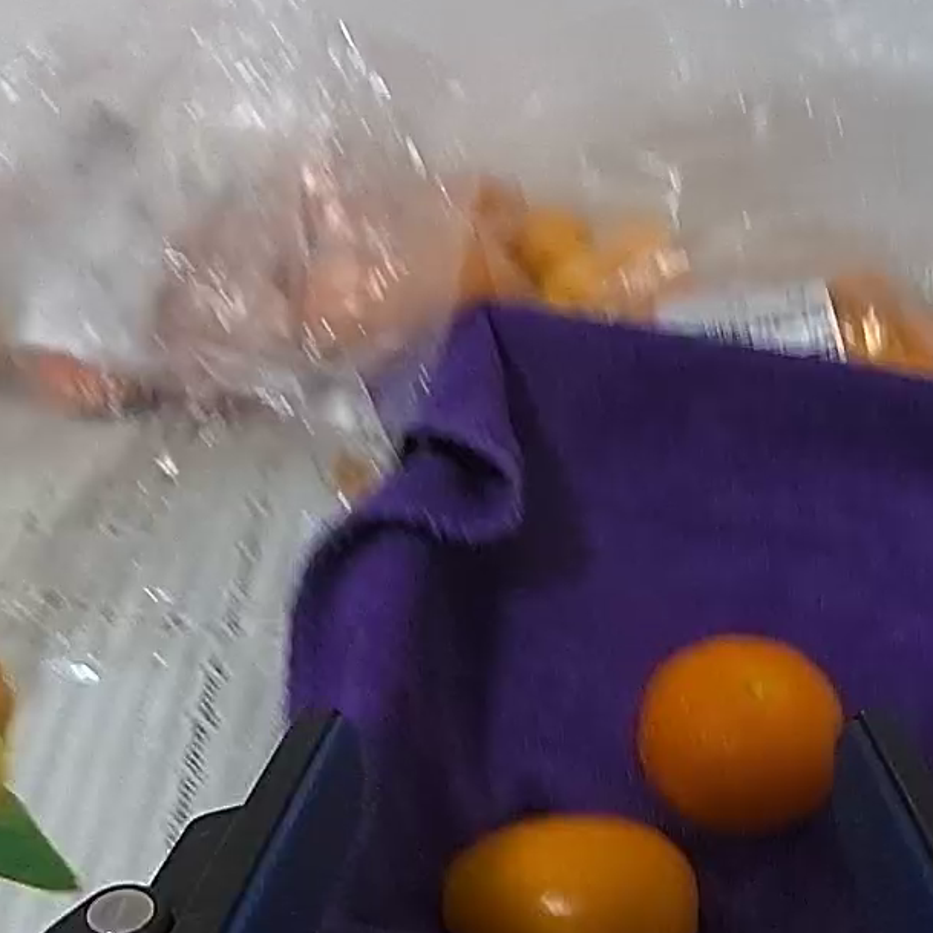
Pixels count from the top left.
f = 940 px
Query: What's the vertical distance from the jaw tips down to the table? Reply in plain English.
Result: The drop is 5.6 cm.
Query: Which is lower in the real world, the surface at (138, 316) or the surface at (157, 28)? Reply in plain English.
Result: The surface at (138, 316) is lower.
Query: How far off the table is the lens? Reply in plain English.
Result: The camera is at 16.5 cm.
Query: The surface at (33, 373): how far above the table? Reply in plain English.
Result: It's 1.7 cm up.
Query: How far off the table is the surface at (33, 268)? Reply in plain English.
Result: It's 4.3 cm up.
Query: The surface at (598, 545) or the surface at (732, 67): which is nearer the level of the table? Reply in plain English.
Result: It's the surface at (598, 545).
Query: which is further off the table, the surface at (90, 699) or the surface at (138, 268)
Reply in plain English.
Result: The surface at (138, 268) is higher.
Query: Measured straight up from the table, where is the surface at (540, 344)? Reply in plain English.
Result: It's 3.0 cm up.
